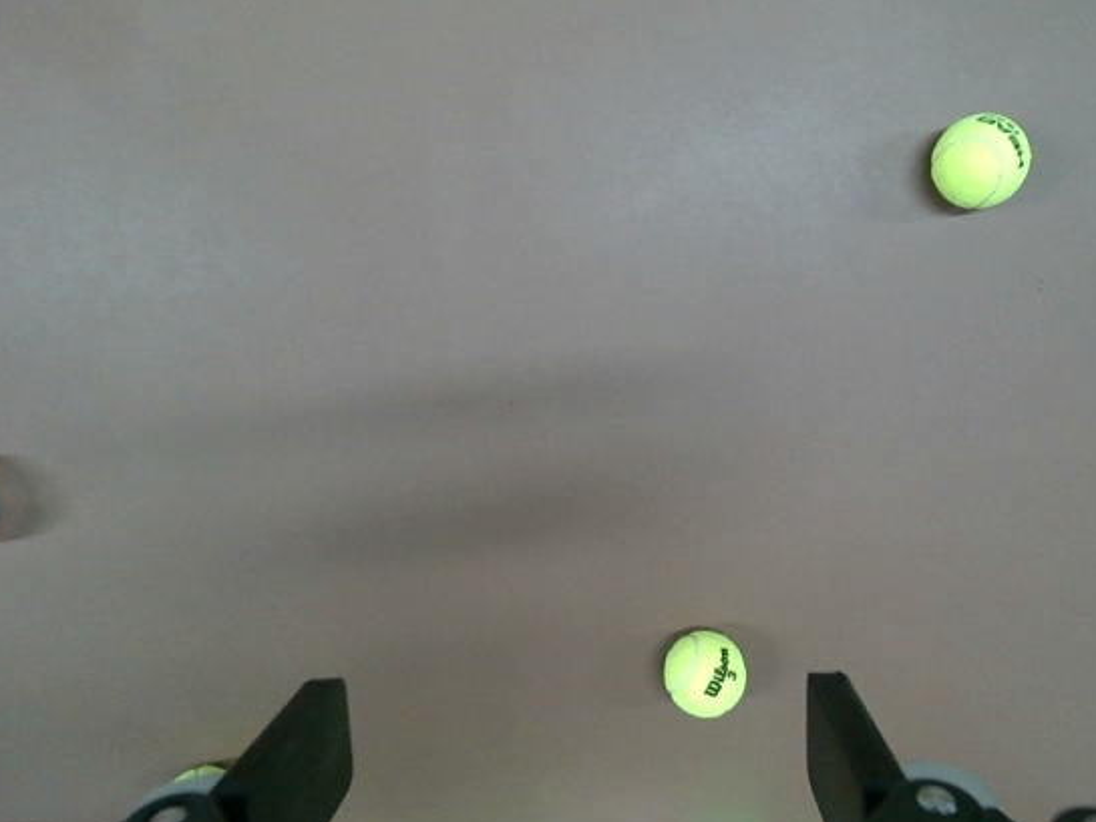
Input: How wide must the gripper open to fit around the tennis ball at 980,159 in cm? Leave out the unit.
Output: 6.6
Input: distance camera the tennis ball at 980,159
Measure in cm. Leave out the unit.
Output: 54.5
